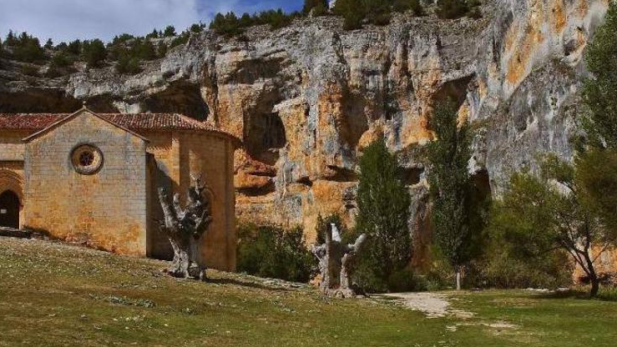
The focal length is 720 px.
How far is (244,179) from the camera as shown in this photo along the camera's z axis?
67.1m

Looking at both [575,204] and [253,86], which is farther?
[253,86]

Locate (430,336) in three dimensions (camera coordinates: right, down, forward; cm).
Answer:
(318, 426, 1877)

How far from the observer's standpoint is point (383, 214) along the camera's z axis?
157ft

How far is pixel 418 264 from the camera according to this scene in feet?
185

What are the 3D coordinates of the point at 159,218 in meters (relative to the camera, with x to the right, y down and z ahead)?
(-7.81, 2.33, 37.47)

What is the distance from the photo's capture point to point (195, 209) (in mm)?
28052

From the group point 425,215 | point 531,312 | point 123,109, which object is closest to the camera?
point 531,312

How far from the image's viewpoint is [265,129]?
68.4 metres

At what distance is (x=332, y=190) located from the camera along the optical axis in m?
62.4

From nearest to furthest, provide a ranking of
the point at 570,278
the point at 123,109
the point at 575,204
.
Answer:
the point at 575,204, the point at 570,278, the point at 123,109

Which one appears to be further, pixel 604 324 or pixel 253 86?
pixel 253 86

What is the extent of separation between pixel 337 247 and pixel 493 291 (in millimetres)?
12319

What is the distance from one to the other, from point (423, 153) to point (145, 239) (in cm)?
3015

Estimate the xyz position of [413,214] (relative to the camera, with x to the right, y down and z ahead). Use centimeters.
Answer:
(841, 330, 5732)

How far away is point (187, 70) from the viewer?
66.1 meters

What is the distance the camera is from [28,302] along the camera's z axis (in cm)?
1764

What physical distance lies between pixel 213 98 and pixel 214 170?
88.5 feet

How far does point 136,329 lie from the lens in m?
15.5

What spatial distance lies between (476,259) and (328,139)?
21626 millimetres

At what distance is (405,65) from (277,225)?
713 inches

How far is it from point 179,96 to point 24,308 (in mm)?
53527

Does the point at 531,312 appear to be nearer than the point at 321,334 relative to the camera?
No
